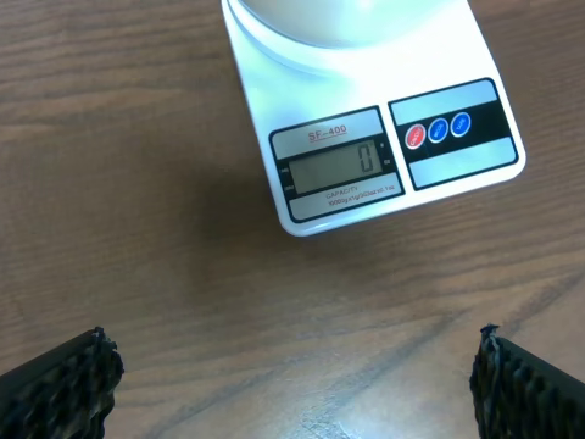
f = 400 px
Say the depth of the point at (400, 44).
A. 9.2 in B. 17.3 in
A.
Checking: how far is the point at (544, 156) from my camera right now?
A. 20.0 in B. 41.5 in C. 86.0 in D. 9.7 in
D.
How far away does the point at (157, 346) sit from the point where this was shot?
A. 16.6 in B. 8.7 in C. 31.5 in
B.
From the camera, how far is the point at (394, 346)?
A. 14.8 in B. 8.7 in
B.
